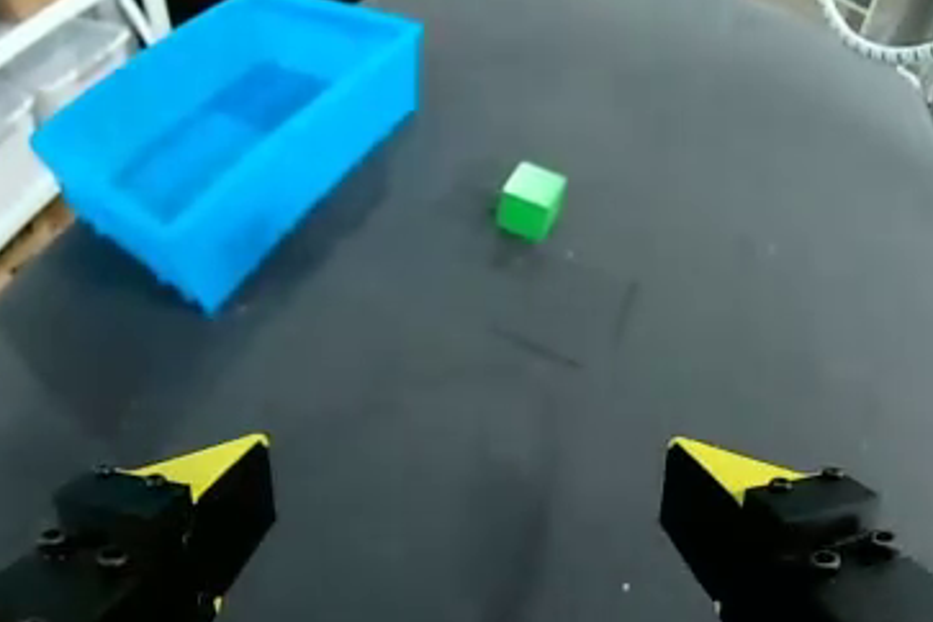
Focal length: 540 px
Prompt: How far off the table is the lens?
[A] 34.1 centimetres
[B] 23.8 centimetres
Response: B

